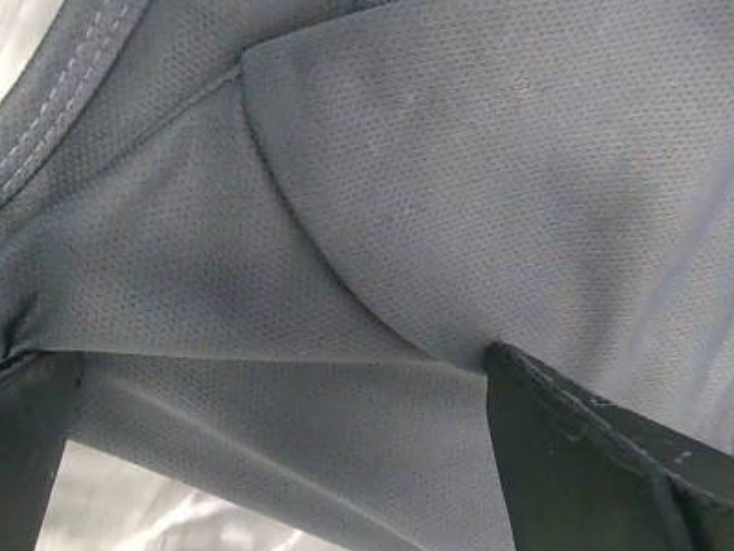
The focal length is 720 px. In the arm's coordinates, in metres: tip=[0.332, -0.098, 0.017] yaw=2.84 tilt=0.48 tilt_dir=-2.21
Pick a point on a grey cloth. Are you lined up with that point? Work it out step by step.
Grey cloth: at (384, 100)
Spot straight below the gripper: (276, 355)
Error right in the picture: about 0.019 m
Error up in the picture: about 0.052 m
Picture right, in the arm's axes = (cos(yaw), sin(yaw)) = (cos(2.84), sin(2.84)) = (-0.955, 0.297)
Picture up, in the arm's axes = (-sin(yaw), cos(yaw)) = (-0.297, -0.955)
Move = error right * picture right + error up * picture up = 0.019 * (-0.955, 0.297) + 0.052 * (-0.297, -0.955) = (-0.034, -0.044) m
New position = tip + move = (0.332, -0.098) + (-0.034, -0.044) = (0.298, -0.142) m
Distance to move = sqrt((-0.034)^2 + (-0.044)^2) = 0.056 m
Lined up (within 0.02 m)? 0.056 >= 0.02, so no
